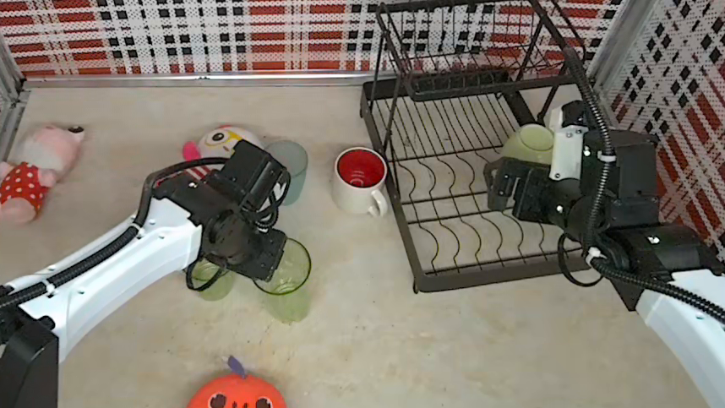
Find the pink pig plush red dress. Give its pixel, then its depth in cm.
(45, 155), 104.7 cm
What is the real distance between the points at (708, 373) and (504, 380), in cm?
41.4
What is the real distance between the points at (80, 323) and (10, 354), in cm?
5.8
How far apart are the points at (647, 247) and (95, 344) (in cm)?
71.7
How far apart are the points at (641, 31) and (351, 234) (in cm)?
65.8
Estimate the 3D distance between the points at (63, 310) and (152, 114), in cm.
75.2
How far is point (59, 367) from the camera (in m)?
0.454
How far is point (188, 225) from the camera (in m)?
0.582
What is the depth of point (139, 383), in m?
0.874
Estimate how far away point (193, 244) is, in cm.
58.6
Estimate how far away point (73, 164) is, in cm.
107.8
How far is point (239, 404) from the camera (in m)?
0.755
